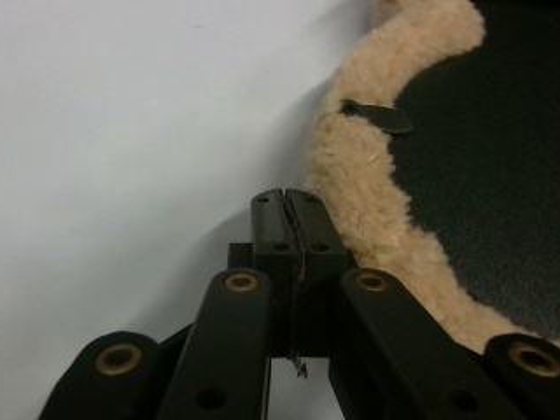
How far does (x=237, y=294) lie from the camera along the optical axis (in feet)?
0.224

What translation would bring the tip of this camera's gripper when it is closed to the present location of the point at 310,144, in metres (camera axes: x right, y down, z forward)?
(0.009, -0.028, 0.007)

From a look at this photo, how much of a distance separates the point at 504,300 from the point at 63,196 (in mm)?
135

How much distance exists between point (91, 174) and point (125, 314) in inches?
1.90

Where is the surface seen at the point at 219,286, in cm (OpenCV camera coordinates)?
(-1.1, 1.4, 7.0)

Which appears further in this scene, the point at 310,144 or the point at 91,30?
the point at 91,30

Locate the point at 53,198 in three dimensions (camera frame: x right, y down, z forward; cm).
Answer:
(-7.2, -0.4, 11.4)

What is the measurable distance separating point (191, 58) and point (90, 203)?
70mm

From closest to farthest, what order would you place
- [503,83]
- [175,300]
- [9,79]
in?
[175,300]
[9,79]
[503,83]

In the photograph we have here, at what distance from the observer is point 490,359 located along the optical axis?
0.060 metres

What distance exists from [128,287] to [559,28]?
20.7 cm

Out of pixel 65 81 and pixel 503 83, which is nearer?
pixel 65 81

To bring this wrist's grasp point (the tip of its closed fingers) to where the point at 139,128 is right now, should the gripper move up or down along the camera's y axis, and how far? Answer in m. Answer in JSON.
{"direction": "up", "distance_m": 0.036}

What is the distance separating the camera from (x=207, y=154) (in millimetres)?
127

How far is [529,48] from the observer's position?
17.2 cm

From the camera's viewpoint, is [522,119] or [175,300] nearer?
[175,300]

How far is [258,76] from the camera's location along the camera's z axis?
0.477 feet

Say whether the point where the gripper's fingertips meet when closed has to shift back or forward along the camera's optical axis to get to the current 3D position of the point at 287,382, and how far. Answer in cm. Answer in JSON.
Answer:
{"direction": "back", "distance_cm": 2.9}

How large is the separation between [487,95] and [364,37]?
54mm

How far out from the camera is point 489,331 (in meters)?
0.107

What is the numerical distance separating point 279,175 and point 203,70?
56 mm

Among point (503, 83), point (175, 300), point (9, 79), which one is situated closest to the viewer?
point (175, 300)

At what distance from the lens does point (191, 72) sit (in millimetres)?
143

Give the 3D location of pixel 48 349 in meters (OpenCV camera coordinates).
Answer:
(-0.062, 0.037, 0.095)

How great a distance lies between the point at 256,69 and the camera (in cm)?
14.7

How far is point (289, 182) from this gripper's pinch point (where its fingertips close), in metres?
0.016

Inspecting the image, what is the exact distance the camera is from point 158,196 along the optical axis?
0.118 metres
